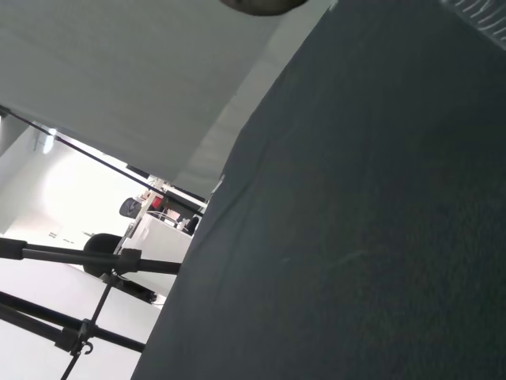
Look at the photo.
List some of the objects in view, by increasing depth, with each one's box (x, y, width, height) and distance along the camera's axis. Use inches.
grey backdrop cloth: [133, 0, 373, 380]; 10.0 in
black tripod: [0, 238, 180, 142]; 32.3 in
grey backdrop cloth: [0, 0, 282, 181]; 72.8 in
white desk: [0, 260, 160, 120]; 91.9 in
white desk: [123, 215, 68, 81]; 101.0 in
black office chair: [83, 234, 74, 70]; 115.7 in

